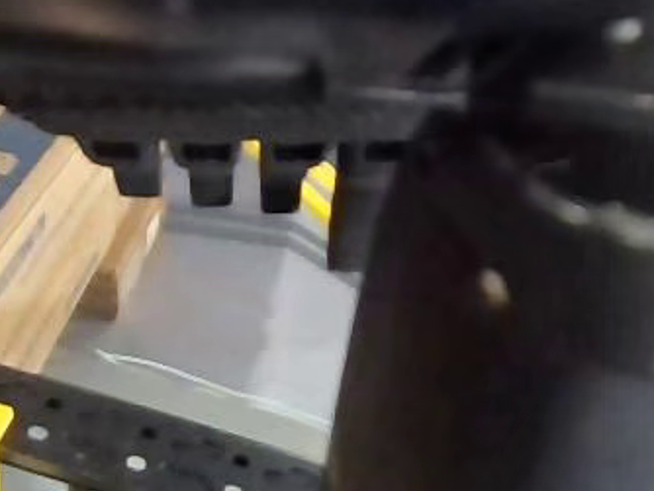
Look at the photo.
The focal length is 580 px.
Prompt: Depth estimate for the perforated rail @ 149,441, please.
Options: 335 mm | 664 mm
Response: 335 mm

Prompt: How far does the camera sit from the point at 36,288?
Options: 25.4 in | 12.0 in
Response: 25.4 in

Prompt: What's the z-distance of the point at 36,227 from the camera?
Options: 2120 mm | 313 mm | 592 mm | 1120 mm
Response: 592 mm

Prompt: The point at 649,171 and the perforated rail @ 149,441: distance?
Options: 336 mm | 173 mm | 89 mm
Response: 336 mm

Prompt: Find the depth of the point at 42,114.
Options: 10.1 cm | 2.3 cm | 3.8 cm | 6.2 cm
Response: 6.2 cm

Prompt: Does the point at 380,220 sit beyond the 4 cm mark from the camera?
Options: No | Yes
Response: Yes

